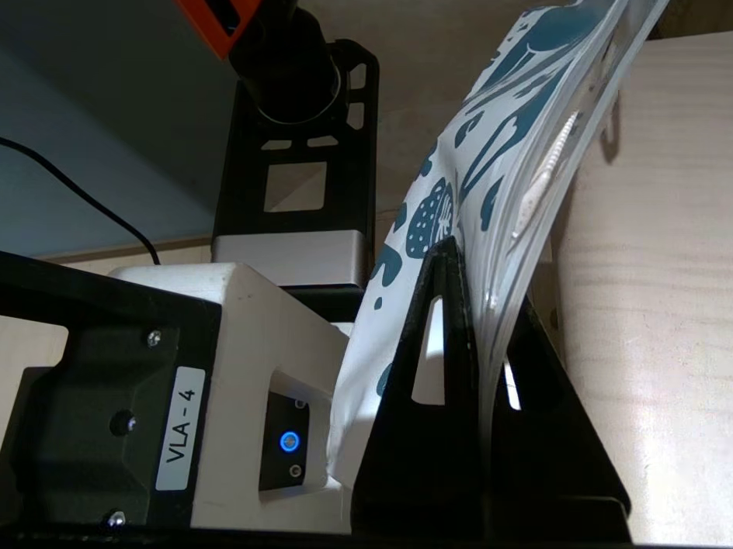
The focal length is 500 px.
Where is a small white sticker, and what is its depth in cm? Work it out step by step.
Location: (189, 379)
Opposite edges: (170, 490), (192, 368)
Size in the image = sqrt((192 - 170)^2 + (490 - 368)^2) = 124 px
Actual size ≈ 4.0 cm
Depth = focal length * actual size / size in the image = 500 * 4.0 / 124 = 16.1 cm
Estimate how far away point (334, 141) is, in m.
0.50
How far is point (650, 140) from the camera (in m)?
0.33
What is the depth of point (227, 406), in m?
0.19
